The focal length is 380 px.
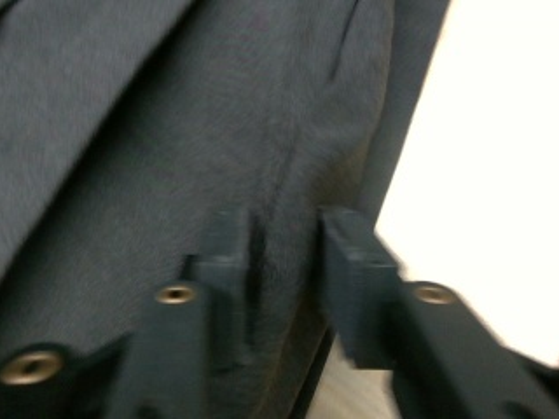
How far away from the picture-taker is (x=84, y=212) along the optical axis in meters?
0.110

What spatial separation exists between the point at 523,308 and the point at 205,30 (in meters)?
0.139

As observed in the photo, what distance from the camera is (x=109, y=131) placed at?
12.2 cm

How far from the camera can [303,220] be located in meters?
0.102

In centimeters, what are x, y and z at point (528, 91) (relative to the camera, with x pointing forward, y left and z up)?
(13.9, -8.6, 4.1)

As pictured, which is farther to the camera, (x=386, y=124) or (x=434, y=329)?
(x=386, y=124)

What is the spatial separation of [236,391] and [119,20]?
0.441 ft

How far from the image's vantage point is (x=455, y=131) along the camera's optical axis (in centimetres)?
13.5

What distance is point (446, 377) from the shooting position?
0.053 metres

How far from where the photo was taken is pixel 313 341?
95 mm

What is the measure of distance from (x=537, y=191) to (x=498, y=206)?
13mm

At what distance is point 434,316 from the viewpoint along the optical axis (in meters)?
0.064

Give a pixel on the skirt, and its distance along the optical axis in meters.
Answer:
(95, 138), 0.117 meters

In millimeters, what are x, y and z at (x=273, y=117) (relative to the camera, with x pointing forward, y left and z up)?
(123, 2, 30)

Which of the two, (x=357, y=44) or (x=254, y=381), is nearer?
(x=254, y=381)

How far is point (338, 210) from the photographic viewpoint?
10.1 cm

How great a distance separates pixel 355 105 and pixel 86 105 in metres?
0.086

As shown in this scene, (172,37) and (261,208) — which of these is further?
(172,37)
